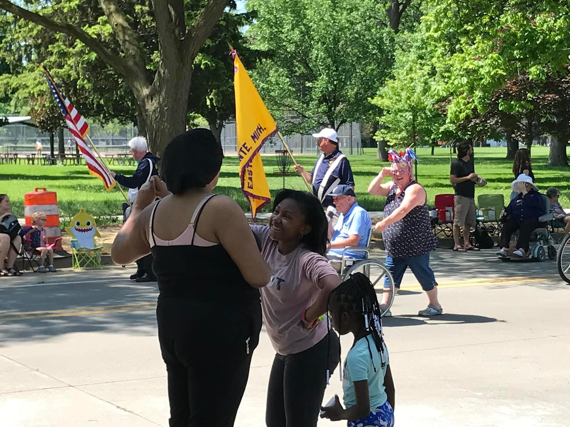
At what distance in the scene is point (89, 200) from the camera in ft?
87.0

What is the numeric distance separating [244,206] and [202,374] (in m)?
20.4

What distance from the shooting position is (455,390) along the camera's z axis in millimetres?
6695

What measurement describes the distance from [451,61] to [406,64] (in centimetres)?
2449

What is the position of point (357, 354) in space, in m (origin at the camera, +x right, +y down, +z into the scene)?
(0.31, 0.61, 3.85)

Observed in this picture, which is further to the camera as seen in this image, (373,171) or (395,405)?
(373,171)

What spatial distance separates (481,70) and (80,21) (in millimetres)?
16462

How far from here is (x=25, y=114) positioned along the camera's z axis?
57969 mm

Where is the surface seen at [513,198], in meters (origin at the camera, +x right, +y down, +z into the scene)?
(4.01, -0.27, 15.53)

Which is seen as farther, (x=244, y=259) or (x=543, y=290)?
(x=543, y=290)

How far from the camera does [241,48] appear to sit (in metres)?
33.7

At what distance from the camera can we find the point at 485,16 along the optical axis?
20.0 meters

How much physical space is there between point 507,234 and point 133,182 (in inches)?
273

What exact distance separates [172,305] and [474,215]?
529 inches

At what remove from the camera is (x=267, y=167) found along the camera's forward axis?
52375mm

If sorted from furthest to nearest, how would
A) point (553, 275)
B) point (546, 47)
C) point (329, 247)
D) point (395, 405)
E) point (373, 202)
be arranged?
point (373, 202) > point (546, 47) > point (553, 275) > point (329, 247) > point (395, 405)

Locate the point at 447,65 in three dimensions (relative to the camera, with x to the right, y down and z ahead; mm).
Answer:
(5827, -5290, 31703)

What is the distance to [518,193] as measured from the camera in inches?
600

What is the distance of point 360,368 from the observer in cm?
383

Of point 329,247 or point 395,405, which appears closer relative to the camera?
point 395,405

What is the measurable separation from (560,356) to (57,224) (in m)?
9.22

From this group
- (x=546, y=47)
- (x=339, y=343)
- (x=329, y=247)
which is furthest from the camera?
(x=546, y=47)

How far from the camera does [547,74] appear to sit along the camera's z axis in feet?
103
